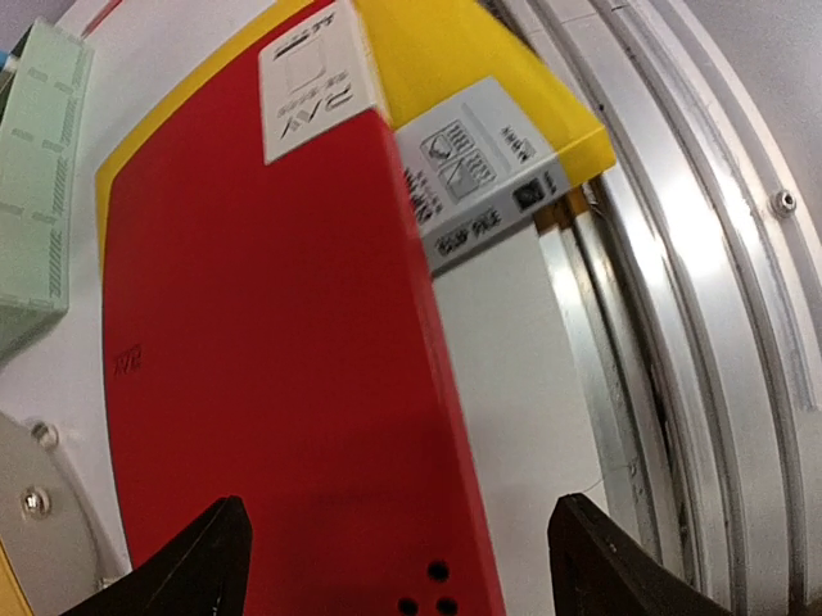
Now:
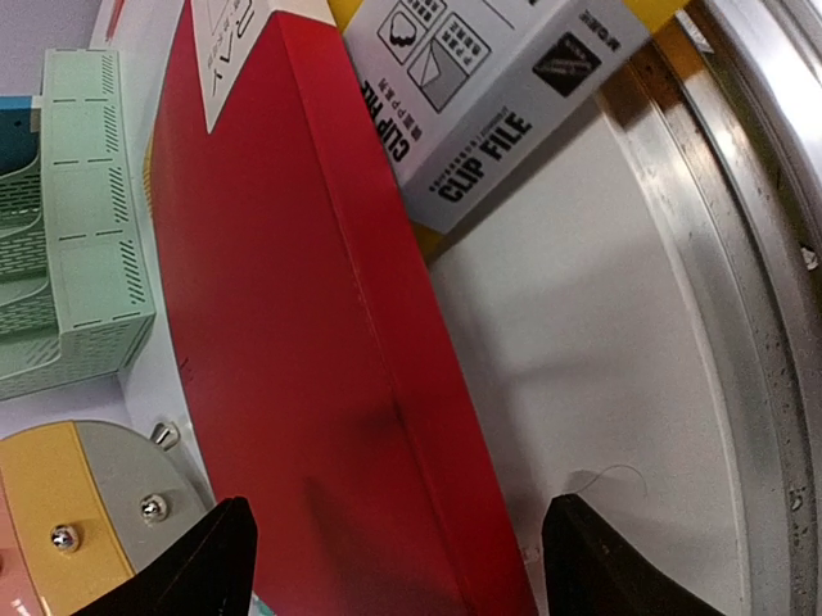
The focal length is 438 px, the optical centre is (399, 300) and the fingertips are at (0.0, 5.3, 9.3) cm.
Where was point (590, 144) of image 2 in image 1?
[522, 238]
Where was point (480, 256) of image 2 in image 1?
[443, 295]
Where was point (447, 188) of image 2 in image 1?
[443, 245]
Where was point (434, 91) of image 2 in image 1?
[456, 188]
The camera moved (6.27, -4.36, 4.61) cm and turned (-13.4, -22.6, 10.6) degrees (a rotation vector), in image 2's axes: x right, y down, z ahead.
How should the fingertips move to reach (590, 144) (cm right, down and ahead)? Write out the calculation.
In image 1: (522, 238)
Lens distortion: large, but it has little effect on this depth
Corrected for the turn = (522, 238) rotated by (13.4, 22.6, -10.6) degrees = (734, 50)
Shift in x = 734 - 590 = 144 px
Pixels from centre = 734 - 399 = 335 px
Depth = (focal length * move right - pixels from centre * move ahead) / shift = (438 * 6.27 - 335 * 4.61) / 144 = (2746.26 - 1544.35) / 144 = 1201.91 / 144 = 8.3 cm
Right of the camera ≈ 4.1 cm
Down from the camera ≈ -3.4 cm
From the fingertips = (right, down, depth) - fingertips = (4.1, -3.4, 8.3) - (0.0, 5.3, 9.3) = (4.1, -8.7, -1.0) cm
Would the fingertips close on that exact spot? no
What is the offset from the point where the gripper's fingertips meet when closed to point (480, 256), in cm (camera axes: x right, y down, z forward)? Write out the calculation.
In image 1: (443, 295)
Lens distortion: small
Corrected for the turn = (443, 295) rotated by (13.4, 22.6, -10.6) degrees = (628, 154)
Shift in x = 628 - 480 = 148 px
Pixels from centre = 628 - 399 = 229 px
Depth = (focal length * move right - pixels from centre * move ahead) / shift = (438 * 6.27 - 229 * 4.61) / 148 = (2746.26 - 1055.69) / 148 = 1690.57 / 148 = 11.4 cm
Right of the camera = (x - centre x) * depth / focal length = (480 - 399) * 11.4 / 438 = 2.1 cm
Down from the camera = (y - centre y) * depth / focal length = (256 - 300) * 11.4 / 438 = -1.1 cm
From the fingertips = (right, down, depth) - fingertips = (2.1, -1.1, 11.4) - (0.0, 5.3, 9.3) = (2.1, -6.4, 2.1) cm
Would the fingertips close on that exact spot? no
